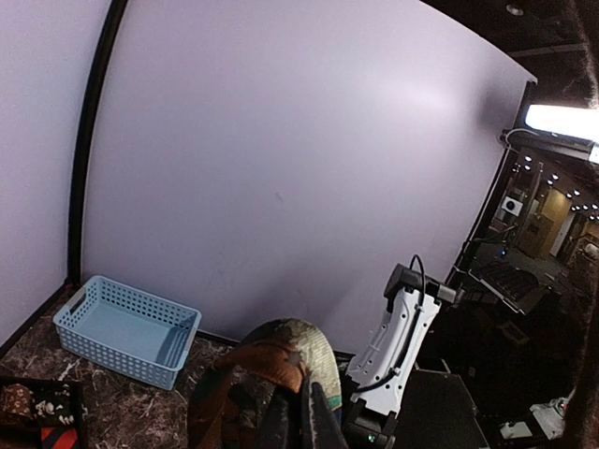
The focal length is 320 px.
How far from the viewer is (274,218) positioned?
2.443ft

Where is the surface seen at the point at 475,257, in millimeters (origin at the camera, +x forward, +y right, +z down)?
(759, 492, 86)

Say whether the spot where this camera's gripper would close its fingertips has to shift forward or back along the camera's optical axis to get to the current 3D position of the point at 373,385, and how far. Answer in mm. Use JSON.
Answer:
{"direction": "forward", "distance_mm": 279}

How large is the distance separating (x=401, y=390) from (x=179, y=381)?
0.473 meters

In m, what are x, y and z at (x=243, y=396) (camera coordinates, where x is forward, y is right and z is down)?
(0.103, -0.017, 0.061)

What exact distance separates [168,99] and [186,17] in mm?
194

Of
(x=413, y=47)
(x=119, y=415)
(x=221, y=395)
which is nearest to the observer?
(x=221, y=395)

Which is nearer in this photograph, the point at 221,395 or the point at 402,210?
the point at 221,395

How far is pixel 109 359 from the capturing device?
0.545 m

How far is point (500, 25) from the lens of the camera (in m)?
2.092

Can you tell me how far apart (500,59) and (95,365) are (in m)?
1.170

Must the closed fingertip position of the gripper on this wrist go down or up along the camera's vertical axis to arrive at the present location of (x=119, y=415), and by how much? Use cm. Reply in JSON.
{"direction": "down", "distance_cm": 30.5}

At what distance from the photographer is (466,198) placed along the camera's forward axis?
0.730 m

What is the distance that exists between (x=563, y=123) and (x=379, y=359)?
1.757 feet

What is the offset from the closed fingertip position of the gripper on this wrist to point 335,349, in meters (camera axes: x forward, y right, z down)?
(0.796, 0.126, 0.308)

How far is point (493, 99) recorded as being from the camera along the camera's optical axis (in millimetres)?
639

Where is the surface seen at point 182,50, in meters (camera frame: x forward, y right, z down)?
(0.607, -0.239, -0.386)

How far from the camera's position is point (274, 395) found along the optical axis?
0.081 meters

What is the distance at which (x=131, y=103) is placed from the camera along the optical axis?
2.123ft

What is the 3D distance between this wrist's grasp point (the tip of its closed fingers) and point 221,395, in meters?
0.034

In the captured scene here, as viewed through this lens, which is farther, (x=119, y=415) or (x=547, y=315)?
(x=547, y=315)

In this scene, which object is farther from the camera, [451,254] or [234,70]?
[451,254]

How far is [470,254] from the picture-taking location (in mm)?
764

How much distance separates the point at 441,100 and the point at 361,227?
1.175 feet

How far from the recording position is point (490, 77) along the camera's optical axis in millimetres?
619

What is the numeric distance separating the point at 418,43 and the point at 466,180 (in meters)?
0.348

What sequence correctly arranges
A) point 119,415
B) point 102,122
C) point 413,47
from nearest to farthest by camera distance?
point 119,415 → point 413,47 → point 102,122
